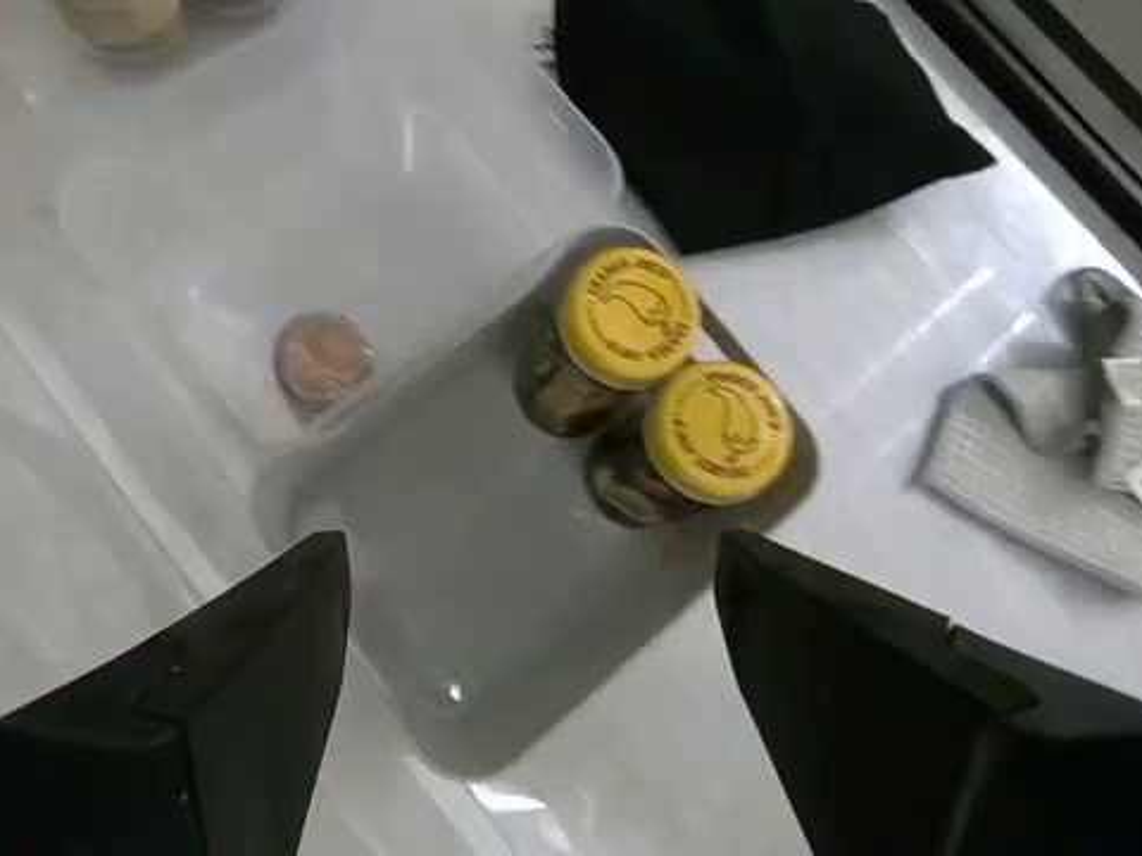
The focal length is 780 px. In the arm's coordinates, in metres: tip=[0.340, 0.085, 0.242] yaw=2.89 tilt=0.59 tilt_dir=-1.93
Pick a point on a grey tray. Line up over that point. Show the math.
Grey tray: at (515, 593)
Where the gripper would land: (451, 597)
Offset right in the image ~ 0.029 m
Offset up in the image ~ 0.002 m
Image right, in the arm's axes = (cos(yaw), sin(yaw)) = (cos(2.89), sin(2.89)) = (-0.969, 0.249)
Image up, in the arm's axes = (-sin(yaw), cos(yaw)) = (-0.249, -0.969)
Move = offset right * image right + offset up * image up = 0.029 * (-0.969, 0.249) + 0.002 * (-0.249, -0.969) = (-0.029, 0.005) m
Goal = tip + move = (0.340, 0.085) + (-0.029, 0.005) = (0.311, 0.090) m
Distance to move = sqrt((-0.029)**2 + 0.005**2) = 0.029 m
Lined up already (within 0.02 m)? 0.029 >= 0.02, so no
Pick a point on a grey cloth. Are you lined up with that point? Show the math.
Grey cloth: at (1043, 429)
Where the gripper would land: (451, 597)
Offset right in the image ~ 0.309 m
Offset up in the image ~ 0.088 m
Image right, in the arm's axes = (cos(yaw), sin(yaw)) = (cos(2.89), sin(2.89)) = (-0.969, 0.249)
Image up, in the arm's axes = (-sin(yaw), cos(yaw)) = (-0.249, -0.969)
Move = offset right * image right + offset up * image up = 0.309 * (-0.969, 0.249) + 0.088 * (-0.249, -0.969) = (-0.321, -0.008) m
Goal = tip + move = (0.340, 0.085) + (-0.321, -0.008) = (0.019, 0.077) m
Distance to move = sqrt((-0.321)**2 + (-0.008)**2) = 0.321 m
Lined up (within 0.02 m)? 0.321 >= 0.02, so no
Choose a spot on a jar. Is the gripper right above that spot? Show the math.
Jar: at (688, 460)
Where the gripper would land: (451, 597)
Offset right in the image ~ 0.074 m
Offset up in the image ~ 0.044 m
Image right, in the arm's axes = (cos(yaw), sin(yaw)) = (cos(2.89), sin(2.89)) = (-0.969, 0.249)
Image up, in the arm's axes = (-sin(yaw), cos(yaw)) = (-0.249, -0.969)
Move = offset right * image right + offset up * image up = 0.074 * (-0.969, 0.249) + 0.044 * (-0.249, -0.969) = (-0.083, -0.024) m
Goal = tip + move = (0.340, 0.085) + (-0.083, -0.024) = (0.257, 0.061) m
Distance to move = sqrt((-0.083)**2 + (-0.024)**2) = 0.086 m
Lined up (within 0.02 m)? 0.086 >= 0.02, so no
